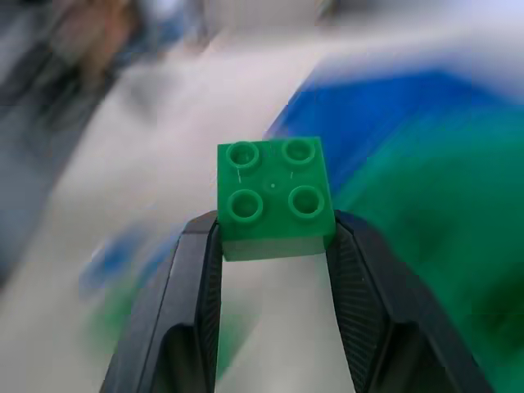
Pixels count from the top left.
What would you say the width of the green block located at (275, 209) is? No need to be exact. Somewhere near 3 cm.
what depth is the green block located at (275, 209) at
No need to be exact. Around 9 cm.
